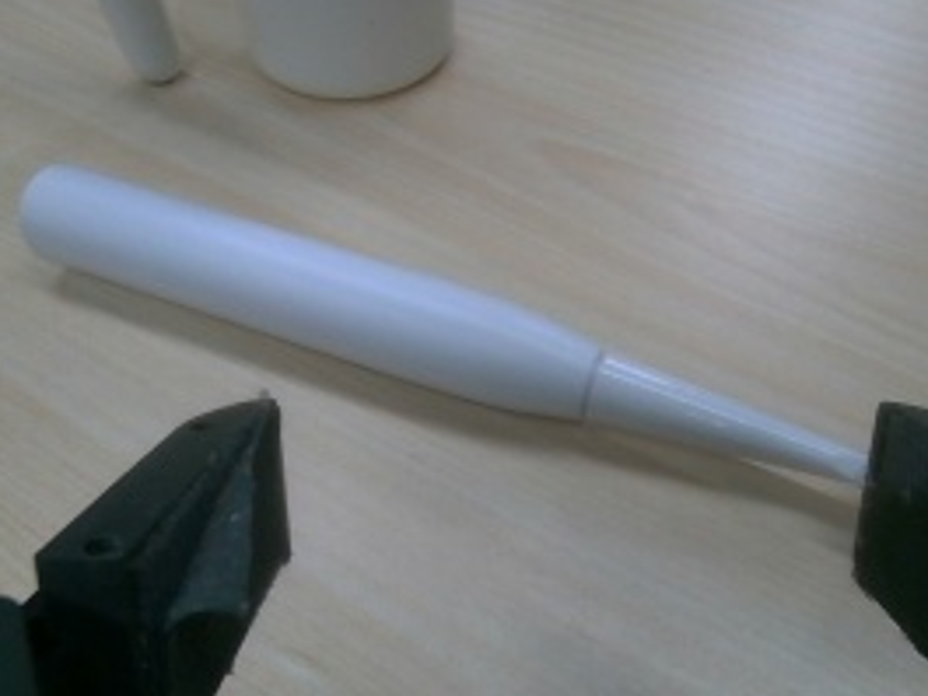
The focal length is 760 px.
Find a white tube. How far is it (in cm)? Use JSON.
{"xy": [383, 316], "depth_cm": 17.2}
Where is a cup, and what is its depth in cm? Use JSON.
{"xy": [348, 29], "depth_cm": 22.7}
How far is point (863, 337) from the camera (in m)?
0.191
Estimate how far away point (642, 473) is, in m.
0.169
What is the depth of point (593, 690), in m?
0.142
